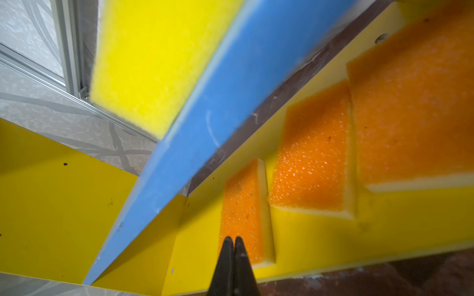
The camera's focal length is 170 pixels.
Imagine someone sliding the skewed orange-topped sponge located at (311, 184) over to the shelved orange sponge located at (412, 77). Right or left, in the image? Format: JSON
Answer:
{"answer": "right"}
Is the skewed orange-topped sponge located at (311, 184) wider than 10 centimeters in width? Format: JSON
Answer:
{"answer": false}
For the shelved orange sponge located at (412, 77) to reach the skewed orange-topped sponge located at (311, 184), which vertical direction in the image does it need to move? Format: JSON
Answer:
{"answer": "down"}
